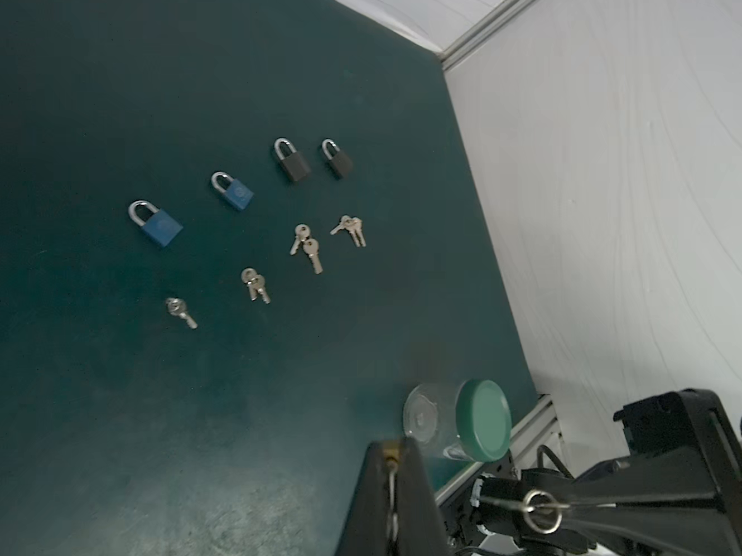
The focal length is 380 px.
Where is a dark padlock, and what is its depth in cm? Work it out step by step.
Pixel: (294, 164)
Edge pixels: (277, 139), (303, 178)
Size in pixels = √((303 − 277)² + (178 − 139)²) = 47 px
Physical size ≈ 5.5 cm
Depth = focal length × physical size / size in pixels = 380 × 5.5 / 47 = 44.5 cm
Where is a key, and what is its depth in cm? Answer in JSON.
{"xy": [175, 306], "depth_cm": 33.6}
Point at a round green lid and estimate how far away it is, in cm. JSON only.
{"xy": [483, 417], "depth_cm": 41.6}
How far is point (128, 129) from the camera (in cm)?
34.9
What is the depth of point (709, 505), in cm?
17.3
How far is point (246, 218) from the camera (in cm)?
40.8
